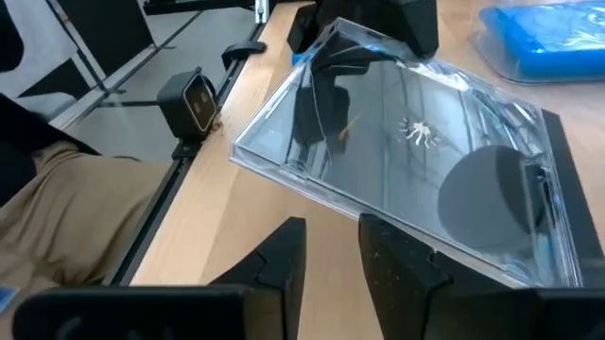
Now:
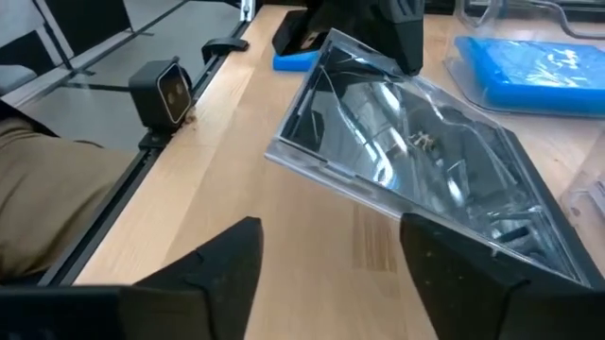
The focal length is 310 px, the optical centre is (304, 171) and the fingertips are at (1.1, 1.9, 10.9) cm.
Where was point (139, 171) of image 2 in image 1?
[175, 180]
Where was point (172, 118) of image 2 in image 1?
[200, 126]
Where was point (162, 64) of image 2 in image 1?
[186, 76]
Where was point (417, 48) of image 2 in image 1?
[430, 28]
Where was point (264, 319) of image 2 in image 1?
[306, 317]
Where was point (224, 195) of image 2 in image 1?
[256, 195]
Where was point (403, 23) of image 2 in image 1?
[410, 3]
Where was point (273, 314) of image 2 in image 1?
[315, 311]
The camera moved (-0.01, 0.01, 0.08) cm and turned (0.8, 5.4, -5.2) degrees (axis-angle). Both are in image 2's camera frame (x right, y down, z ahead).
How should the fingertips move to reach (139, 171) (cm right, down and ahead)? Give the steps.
In image 1: (175, 180)
Lens distortion: small
Without the rotation = (175, 180) rotated by (-0.8, -5.4, 5.2) degrees = (139, 171)
Shift in x = 139 - 139 = 0 px, too small to triangulate
Depth ~ 24.8 cm
Right of the camera = (x - centre x) * depth / focal length = (139 - 304) * 24.8 / 310 = -13.2 cm
Down from the camera = (y - centre y) * depth / focal length = (171 - 171) * 24.8 / 310 = 0.0 cm
From the fingertips = (right, down, depth) - fingertips = (-13.2, 0.0, 24.8) - (1.1, 1.9, 10.9) = (-14.3, -1.9, 13.9) cm
Would the fingertips close on that exact spot? no
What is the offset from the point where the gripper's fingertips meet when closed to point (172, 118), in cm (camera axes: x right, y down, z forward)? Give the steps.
In image 1: (200, 126)
Lens distortion: small
Without the rotation = (200, 126) rotated by (-0.8, -5.4, 5.2) degrees = (171, 118)
Shift in x = 171 - 172 = -1 px, too small to triangulate
Depth ~ 26.9 cm
Right of the camera = (x - centre x) * depth / focal length = (172 - 304) * 26.9 / 310 = -11.5 cm
Down from the camera = (y - centre y) * depth / focal length = (118 - 171) * 26.9 / 310 = -4.6 cm
From the fingertips = (right, down, depth) - fingertips = (-11.5, -4.6, 26.9) - (1.1, 1.9, 10.9) = (-12.6, -6.5, 16.0) cm
Would the fingertips close on that exact spot? no
